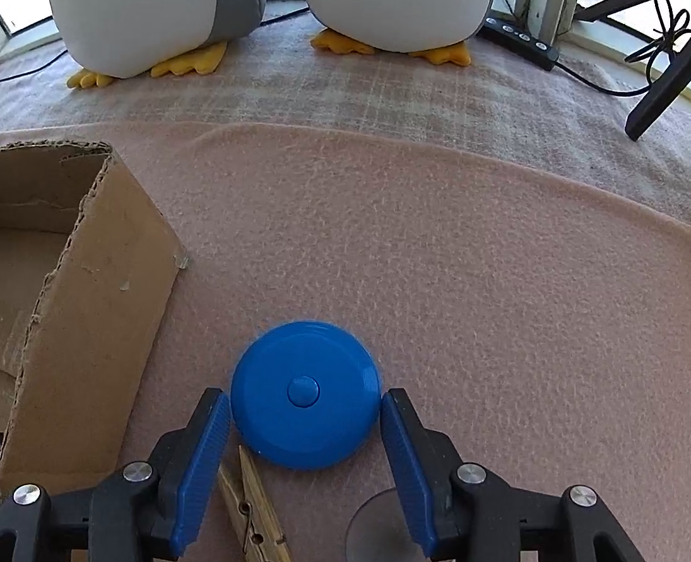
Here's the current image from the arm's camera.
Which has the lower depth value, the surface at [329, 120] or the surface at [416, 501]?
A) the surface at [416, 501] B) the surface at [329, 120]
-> A
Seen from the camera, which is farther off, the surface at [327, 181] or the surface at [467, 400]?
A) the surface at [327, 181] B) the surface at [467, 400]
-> A
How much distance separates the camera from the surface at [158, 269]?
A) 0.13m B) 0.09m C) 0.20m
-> A
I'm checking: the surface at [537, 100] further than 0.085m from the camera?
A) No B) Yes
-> B
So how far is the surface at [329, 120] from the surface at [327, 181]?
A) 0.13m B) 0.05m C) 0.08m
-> B
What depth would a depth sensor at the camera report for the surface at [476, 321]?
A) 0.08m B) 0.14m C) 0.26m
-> B
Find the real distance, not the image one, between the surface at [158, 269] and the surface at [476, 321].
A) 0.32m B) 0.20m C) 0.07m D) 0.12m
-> D
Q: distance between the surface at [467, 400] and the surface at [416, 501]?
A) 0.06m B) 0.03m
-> A
